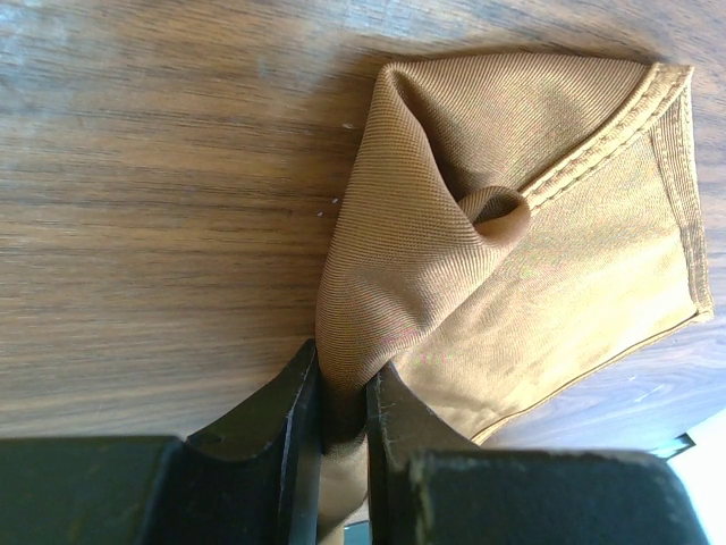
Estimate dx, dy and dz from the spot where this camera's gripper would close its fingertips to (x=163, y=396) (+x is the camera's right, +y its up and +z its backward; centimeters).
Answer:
(-6.4, -1.8, -0.5)

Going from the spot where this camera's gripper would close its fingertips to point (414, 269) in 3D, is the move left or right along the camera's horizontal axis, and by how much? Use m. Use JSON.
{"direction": "right", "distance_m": 0.019}

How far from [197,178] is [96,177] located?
2.0cm

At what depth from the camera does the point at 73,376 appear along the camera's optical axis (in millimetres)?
132

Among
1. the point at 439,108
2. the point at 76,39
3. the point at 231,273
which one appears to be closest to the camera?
the point at 76,39

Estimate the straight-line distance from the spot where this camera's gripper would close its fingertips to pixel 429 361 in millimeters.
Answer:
51

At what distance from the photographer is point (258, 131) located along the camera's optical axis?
3.64 inches

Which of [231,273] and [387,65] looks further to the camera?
[231,273]

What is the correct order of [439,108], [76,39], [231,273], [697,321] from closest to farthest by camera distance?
[76,39], [439,108], [231,273], [697,321]

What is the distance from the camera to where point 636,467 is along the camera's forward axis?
3.2 cm

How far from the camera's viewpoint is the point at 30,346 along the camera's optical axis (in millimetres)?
118

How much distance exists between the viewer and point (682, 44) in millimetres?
107

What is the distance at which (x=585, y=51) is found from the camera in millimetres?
101

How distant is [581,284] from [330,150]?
0.406 feet

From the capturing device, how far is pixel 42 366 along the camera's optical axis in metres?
0.12

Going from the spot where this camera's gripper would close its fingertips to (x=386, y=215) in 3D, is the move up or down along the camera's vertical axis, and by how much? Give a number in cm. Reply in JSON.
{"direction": "up", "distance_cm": 3.9}

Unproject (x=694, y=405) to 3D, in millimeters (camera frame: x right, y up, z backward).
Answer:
(314, -125, -423)

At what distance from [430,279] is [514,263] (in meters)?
0.06

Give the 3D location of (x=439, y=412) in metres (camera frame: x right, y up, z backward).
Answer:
(0.036, -0.071, -0.230)

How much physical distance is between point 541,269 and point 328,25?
0.370ft

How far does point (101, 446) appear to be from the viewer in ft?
0.11

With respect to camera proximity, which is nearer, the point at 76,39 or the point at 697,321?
the point at 76,39

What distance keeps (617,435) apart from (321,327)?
0.41 meters

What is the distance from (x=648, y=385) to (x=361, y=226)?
1.017 feet

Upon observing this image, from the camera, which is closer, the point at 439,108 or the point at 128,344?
the point at 439,108

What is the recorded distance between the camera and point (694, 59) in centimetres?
11.2

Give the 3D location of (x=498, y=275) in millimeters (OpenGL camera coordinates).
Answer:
(44, 0, -153)
